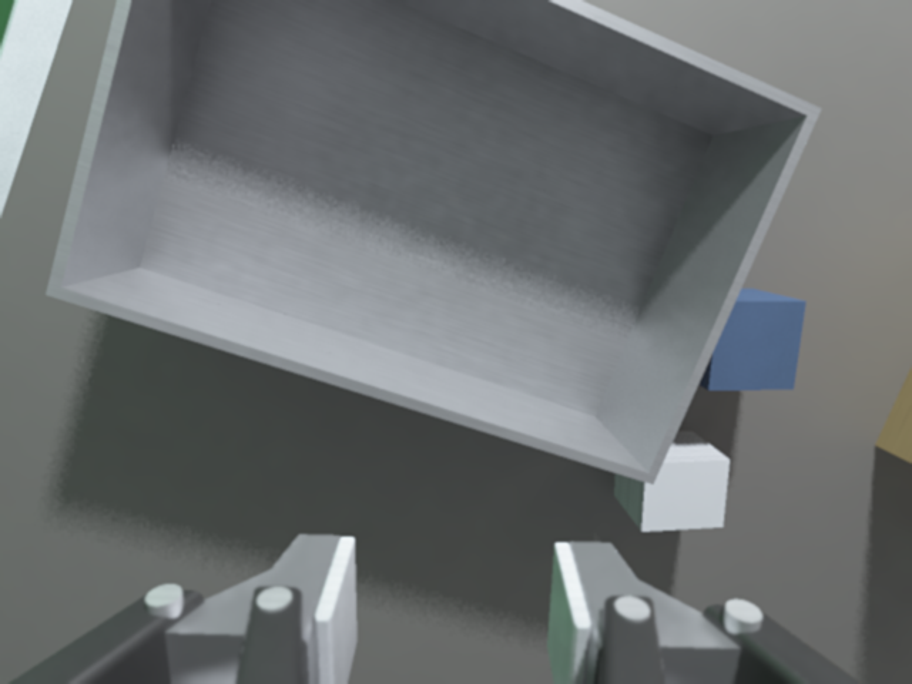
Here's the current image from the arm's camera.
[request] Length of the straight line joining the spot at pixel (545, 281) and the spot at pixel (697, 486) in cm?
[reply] 8.4 centimetres
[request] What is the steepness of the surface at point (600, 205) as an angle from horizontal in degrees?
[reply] 0 degrees
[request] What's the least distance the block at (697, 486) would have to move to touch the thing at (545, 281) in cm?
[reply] 0.9 centimetres
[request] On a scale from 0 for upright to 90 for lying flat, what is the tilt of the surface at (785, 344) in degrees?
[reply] 90 degrees
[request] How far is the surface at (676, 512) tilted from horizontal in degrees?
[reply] 0 degrees
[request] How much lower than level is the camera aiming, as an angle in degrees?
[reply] 76 degrees
